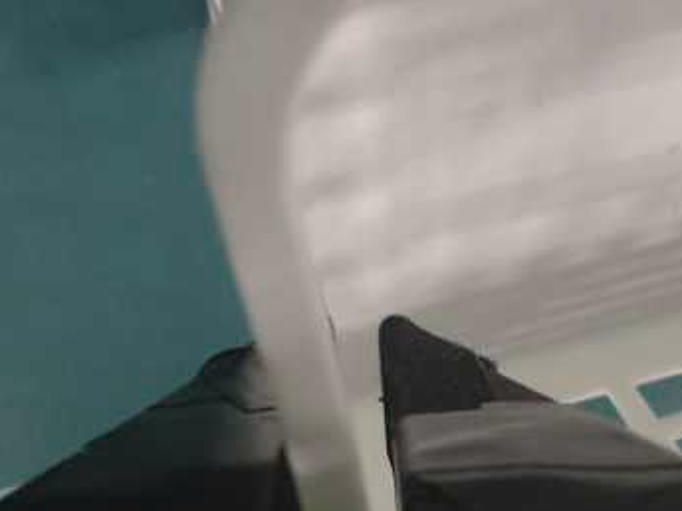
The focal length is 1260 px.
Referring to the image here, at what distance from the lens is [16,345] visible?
22.6 centimetres

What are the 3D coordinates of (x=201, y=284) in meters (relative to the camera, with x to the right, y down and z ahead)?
(-0.025, 0.005, 0.229)

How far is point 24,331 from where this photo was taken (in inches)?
8.87

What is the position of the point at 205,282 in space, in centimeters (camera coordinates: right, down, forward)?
(-2.4, 0.5, 23.0)

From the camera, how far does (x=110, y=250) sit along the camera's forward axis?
0.222 meters

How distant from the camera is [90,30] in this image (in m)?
0.205

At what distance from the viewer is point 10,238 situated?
21.7 cm

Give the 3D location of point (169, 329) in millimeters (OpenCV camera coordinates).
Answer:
(-31, 13, 232)

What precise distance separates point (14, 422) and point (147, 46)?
0.074 m

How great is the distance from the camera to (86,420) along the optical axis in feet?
0.775

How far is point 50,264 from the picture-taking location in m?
0.221

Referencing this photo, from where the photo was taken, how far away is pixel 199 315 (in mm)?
232

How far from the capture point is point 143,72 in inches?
8.26
